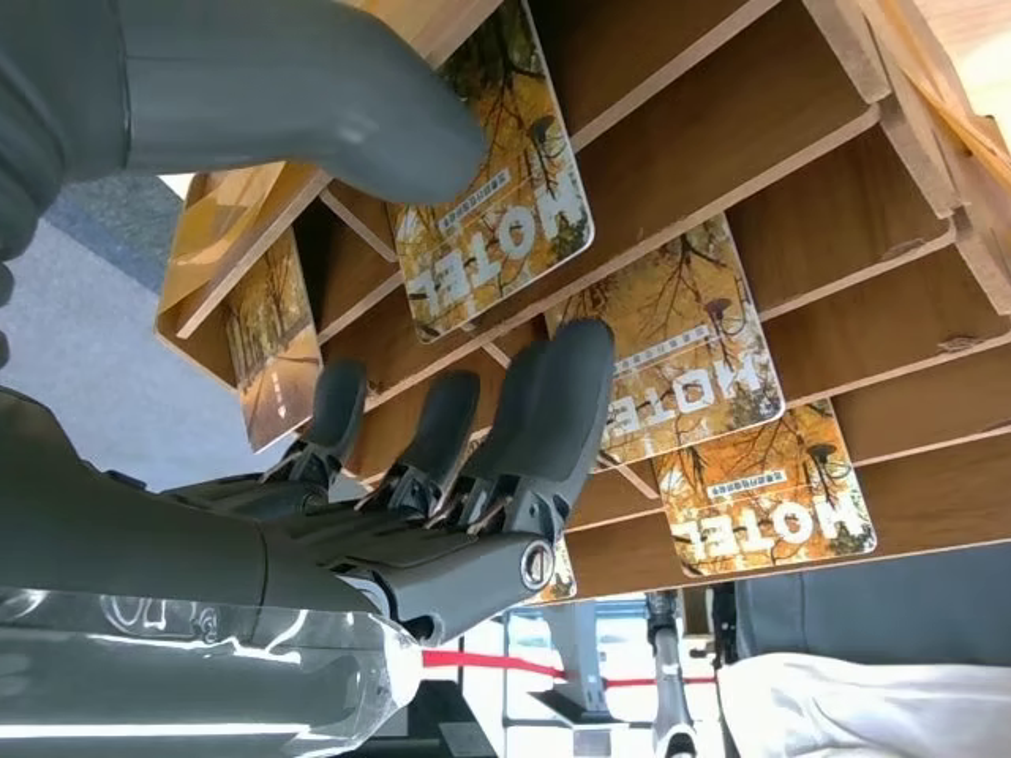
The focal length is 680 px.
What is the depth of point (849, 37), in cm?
10.2
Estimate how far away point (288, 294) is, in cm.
18.9
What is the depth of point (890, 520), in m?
0.184
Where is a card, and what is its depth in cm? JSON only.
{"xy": [760, 488], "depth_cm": 18.6}
